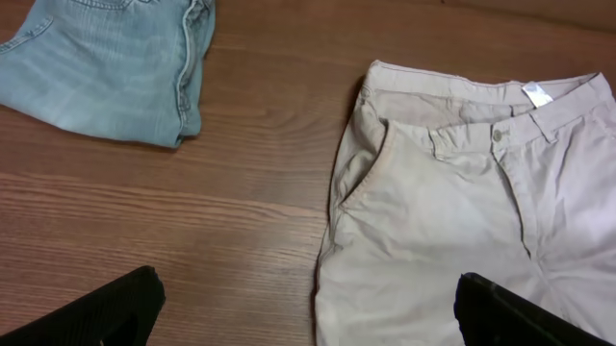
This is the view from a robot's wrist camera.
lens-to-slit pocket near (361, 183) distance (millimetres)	341
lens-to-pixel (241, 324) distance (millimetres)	328
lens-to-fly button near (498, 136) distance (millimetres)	429
